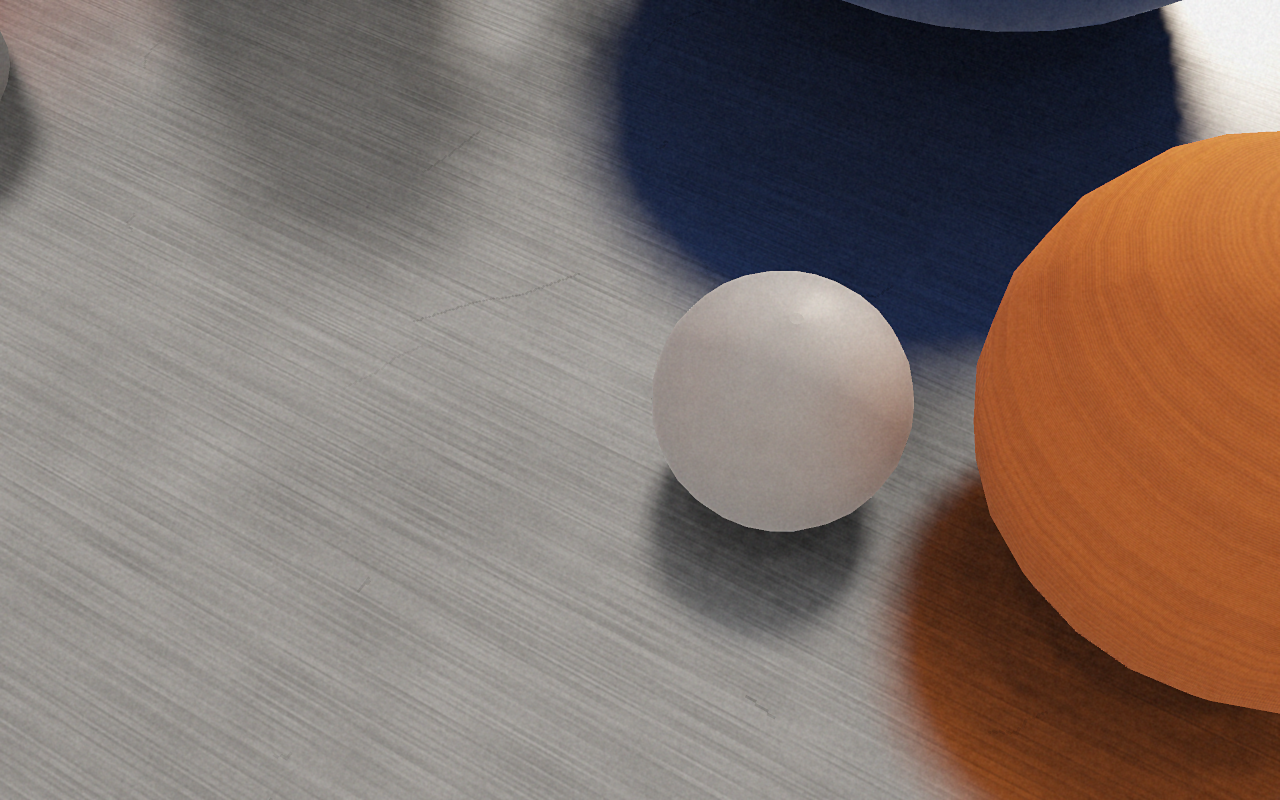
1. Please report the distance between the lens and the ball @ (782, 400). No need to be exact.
Approx. 0.18m
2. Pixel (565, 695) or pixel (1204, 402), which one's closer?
Pixel (1204, 402)
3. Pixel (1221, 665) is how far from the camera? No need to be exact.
Approx. 0.16m
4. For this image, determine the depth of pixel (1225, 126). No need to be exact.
Approx. 0.27m
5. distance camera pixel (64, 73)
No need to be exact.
Approx. 0.27m
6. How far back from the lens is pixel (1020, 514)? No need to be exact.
Approx. 0.18m
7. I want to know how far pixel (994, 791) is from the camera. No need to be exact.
Approx. 0.19m
